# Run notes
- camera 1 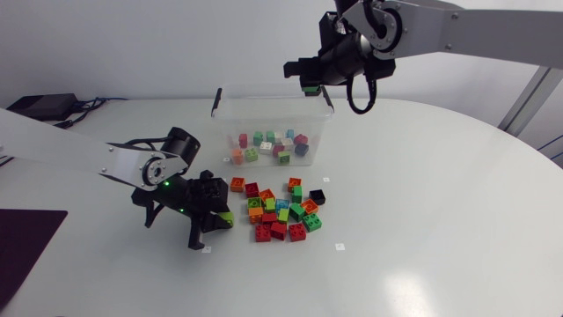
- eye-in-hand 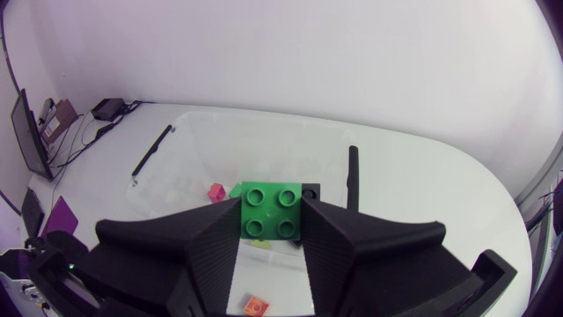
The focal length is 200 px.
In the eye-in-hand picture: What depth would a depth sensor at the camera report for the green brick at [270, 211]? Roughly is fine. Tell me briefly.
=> The depth of the green brick at [270, 211] is 10 cm.
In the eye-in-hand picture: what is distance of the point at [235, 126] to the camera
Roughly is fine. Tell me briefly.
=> The point at [235, 126] lies at roughly 31 cm from the camera.
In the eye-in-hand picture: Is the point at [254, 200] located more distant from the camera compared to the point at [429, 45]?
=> No.
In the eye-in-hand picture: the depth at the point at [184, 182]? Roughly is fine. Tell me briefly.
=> The depth of the point at [184, 182] is 33 cm.
